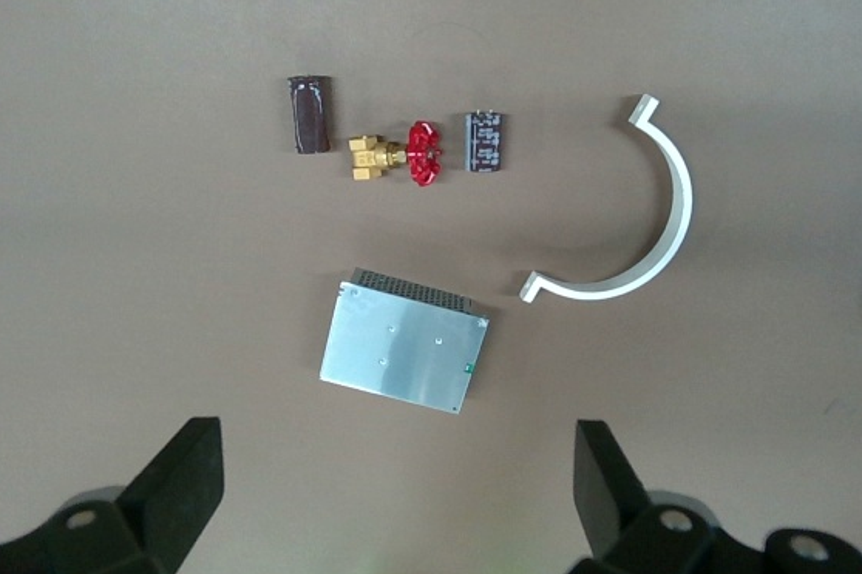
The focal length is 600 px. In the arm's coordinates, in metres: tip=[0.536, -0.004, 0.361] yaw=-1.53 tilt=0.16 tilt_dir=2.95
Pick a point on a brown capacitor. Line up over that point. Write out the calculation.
Brown capacitor: pixel (309, 90)
Spot straight below the gripper: (438, 195)
Gap right in the image ≈ -0.100 m
Gap up in the image ≈ 0.093 m
Image right, in the arm's axes = (cos(yaw), sin(yaw)) = (cos(-1.53), sin(-1.53)) = (0.041, -0.999)
Image up, in the arm's axes = (-sin(yaw), cos(yaw)) = (0.999, 0.041)
Move = gap right · image right + gap up · image up = -0.100 · (0.041, -0.999) + 0.093 · (0.999, 0.041) = (0.089, 0.104) m
Target = tip + move = (0.536, -0.004) + (0.089, 0.104) = (0.625, 0.100) m
Distance to move = √(0.089² + 0.104²) = 0.137 m
Lined up to begin with (within 0.02 m)? 0.137 ≥ 0.02, so no
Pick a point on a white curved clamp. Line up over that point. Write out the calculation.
White curved clamp: pixel (644, 270)
Spot straight below the gripper: (438, 195)
Gap right in the image ≈ 0.175 m
Gap up in the image ≈ -0.064 m
Image right, in the arm's axes = (cos(yaw), sin(yaw)) = (cos(-1.53), sin(-1.53)) = (0.041, -0.999)
Image up, in the arm's axes = (-sin(yaw), cos(yaw)) = (0.999, 0.041)
Move = gap right · image right + gap up · image up = 0.175 · (0.041, -0.999) + (-0.064) · (0.999, 0.041) = (-0.057, -0.177) m
Target = tip + move = (0.536, -0.004) + (-0.057, -0.177) = (0.479, -0.181) m
Distance to move = √((-0.057)² + (-0.177)²) = 0.186 m
Lined up to begin with (within 0.02 m)? 0.186 ≥ 0.02, so no
